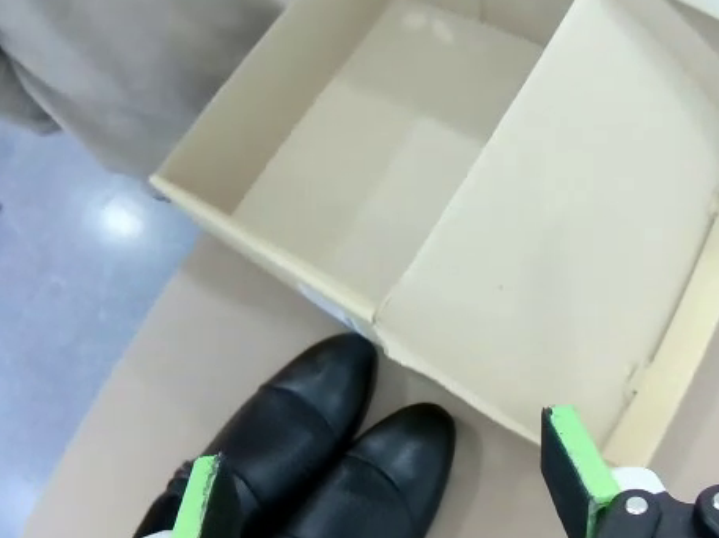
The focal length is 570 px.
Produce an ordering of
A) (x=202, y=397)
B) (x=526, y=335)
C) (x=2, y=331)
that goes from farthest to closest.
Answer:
(x=2, y=331)
(x=202, y=397)
(x=526, y=335)

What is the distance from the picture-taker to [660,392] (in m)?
0.38

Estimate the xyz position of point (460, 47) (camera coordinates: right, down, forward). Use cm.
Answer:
(10.0, -22.0, 53.1)

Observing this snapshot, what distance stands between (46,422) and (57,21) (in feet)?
4.71

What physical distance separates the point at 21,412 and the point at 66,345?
27.2cm

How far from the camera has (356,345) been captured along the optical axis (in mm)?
436

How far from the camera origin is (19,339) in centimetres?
157.1

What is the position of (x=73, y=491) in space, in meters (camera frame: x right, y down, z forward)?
(-0.276, 0.213, 0.471)

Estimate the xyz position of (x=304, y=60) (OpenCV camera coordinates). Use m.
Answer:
(-0.050, -0.192, 0.497)

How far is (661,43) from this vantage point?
0.41 meters

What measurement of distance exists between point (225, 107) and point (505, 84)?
0.855 ft

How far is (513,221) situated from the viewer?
36.9 cm

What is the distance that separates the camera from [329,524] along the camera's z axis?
365mm

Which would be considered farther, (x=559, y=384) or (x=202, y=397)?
(x=202, y=397)

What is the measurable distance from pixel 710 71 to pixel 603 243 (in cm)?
19.8

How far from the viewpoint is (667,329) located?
412mm

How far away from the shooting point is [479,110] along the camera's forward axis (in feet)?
1.66

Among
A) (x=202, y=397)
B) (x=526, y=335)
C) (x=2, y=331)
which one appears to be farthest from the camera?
(x=2, y=331)

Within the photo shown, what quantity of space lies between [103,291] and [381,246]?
1318 millimetres

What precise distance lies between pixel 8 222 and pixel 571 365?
1944 millimetres

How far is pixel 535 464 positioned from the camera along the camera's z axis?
0.40 metres

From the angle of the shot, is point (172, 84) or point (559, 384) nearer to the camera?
point (559, 384)
